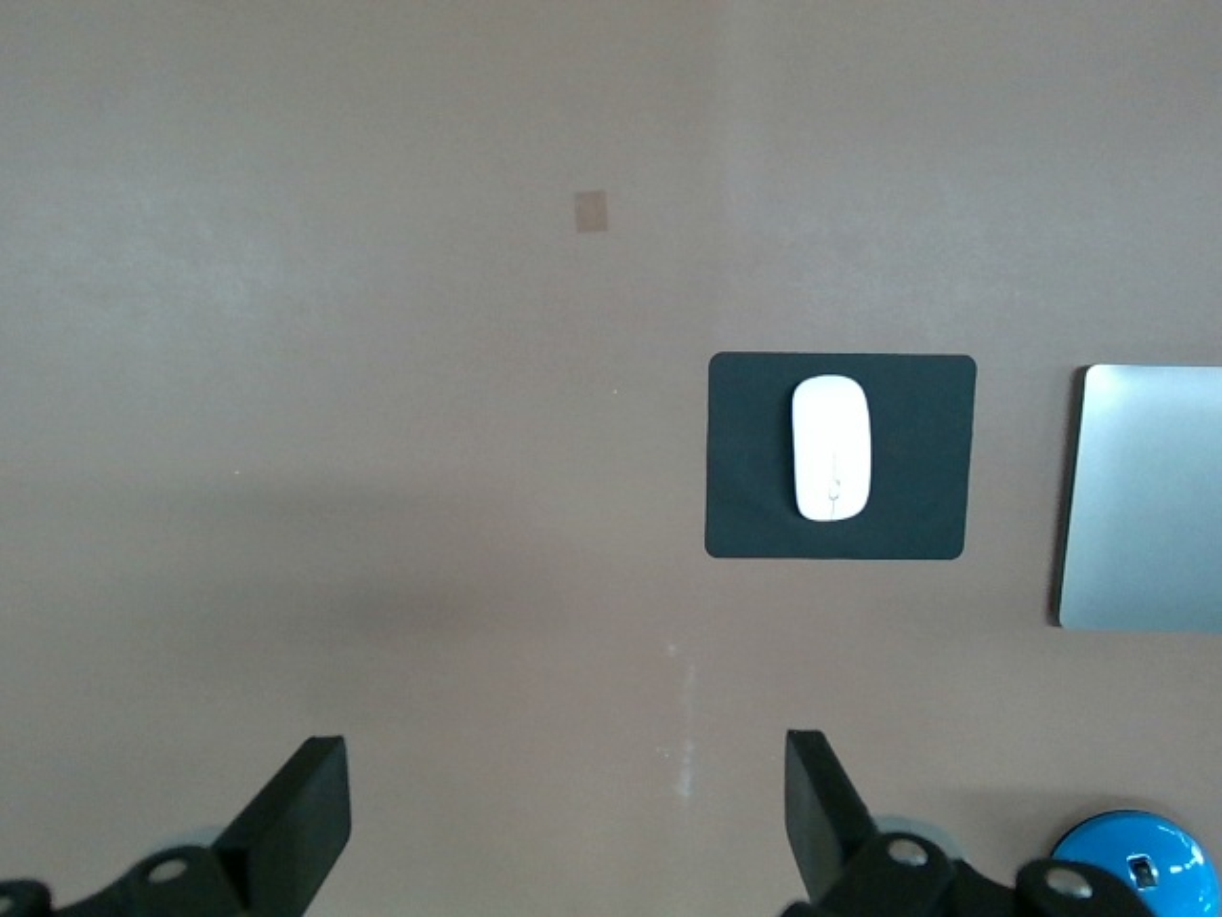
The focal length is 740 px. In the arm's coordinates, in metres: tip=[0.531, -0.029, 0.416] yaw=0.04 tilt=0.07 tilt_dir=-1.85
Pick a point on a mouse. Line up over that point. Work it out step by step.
Mouse: pixel (833, 447)
Where the gripper would land: (615, 464)
Gap right in the picture ~ 0.166 m
Gap up in the picture ~ 0.012 m
Picture right, in the arm's axes = (cos(yaw), sin(yaw)) = (cos(0.04), sin(0.04)) = (0.999, 0.040)
Picture up, in the arm's axes = (-sin(yaw), cos(yaw)) = (-0.040, 0.999)
Move = gap right * picture right + gap up * picture up = 0.166 * (0.999, 0.040) + 0.012 * (-0.040, 0.999) = (0.165, 0.019) m
Goal = tip + move = (0.531, -0.029) + (0.165, 0.019) = (0.696, -0.010) m
Distance to move = sqrt(0.165**2 + 0.019**2) = 0.166 m
Lined up already (within 0.02 m)? 0.166 >= 0.02, so no
